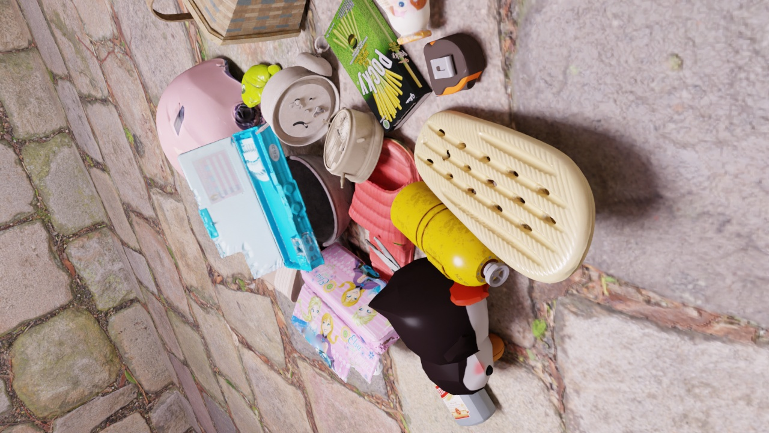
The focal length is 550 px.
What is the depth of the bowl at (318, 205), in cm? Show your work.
Opposite edges: (299, 155), (333, 243)
Actual size ≈ 14.3 cm
Apparent size = √((333 - 299)² + (243 - 155)²) = 94 px
Distance = focal length · actual size / apparent size = 550 · 14.3 / 94 = 83.7 cm
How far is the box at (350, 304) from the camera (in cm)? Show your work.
Opposite edges: (324, 261), (398, 337)
Actual size ≈ 16.0 cm
Apparent size = √((398 - 324)² + (337 - 261)²) = 106 px
Distance = focal length · actual size / apparent size = 550 · 16.0 / 106 = 83.0 cm
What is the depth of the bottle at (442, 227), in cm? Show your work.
Opposite edges: (400, 190), (496, 287)
Actual size ≈ 15.3 cm
Apparent size = √((496 - 400)² + (287 - 190)²) = 136 px
Distance = focal length · actual size / apparent size = 550 · 15.3 / 136 = 61.9 cm
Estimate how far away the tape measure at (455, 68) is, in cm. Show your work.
Opposite edges: (427, 71), (485, 54)
Actual size ≈ 6.1 cm
Apparent size = √((485 - 427)² + (71 - 54)²) = 60 px
Distance = focal length · actual size / apparent size = 550 · 6.1 / 60 = 55.9 cm
